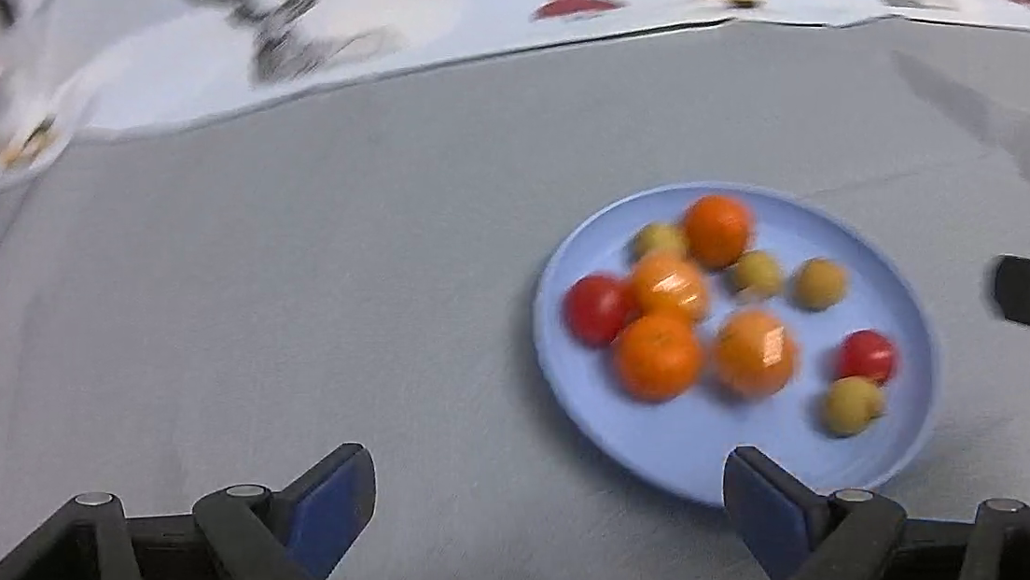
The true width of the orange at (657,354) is 39 millimetres.
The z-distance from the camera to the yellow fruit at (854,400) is 288 millimetres.
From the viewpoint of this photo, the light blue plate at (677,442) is 296 millimetres away.
